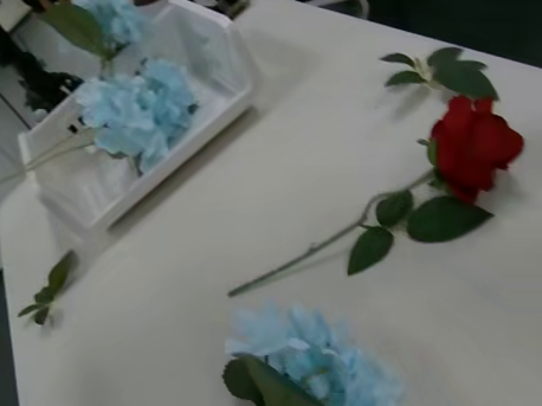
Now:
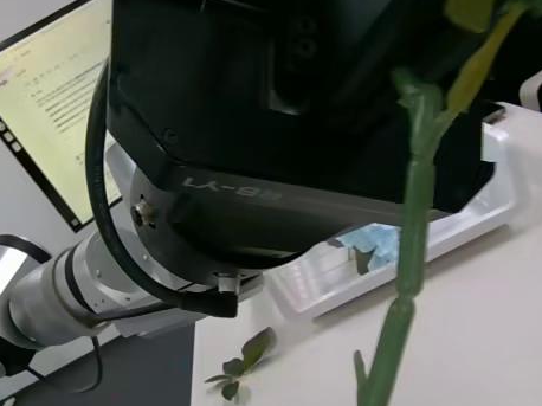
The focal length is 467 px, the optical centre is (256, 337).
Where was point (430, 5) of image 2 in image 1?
moved
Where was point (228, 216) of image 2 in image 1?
out of view
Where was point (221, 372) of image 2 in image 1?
[33, 302]
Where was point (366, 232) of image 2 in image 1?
[128, 136]
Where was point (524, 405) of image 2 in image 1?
[270, 254]
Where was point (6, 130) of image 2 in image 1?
out of view
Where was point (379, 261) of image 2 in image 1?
[149, 161]
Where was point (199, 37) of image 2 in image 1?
out of view
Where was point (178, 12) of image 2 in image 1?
out of view
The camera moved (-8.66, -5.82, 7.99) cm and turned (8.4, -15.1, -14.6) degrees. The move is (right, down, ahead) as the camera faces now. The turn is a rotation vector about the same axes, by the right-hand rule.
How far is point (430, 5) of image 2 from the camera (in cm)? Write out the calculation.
Same point in image 1: it moved, so can't triangulate
Depth by eye ≈ 9.0 cm
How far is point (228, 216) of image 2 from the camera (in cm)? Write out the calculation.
Same point in image 1: out of view, so can't triangulate
Depth by eye ≈ 15.5 cm
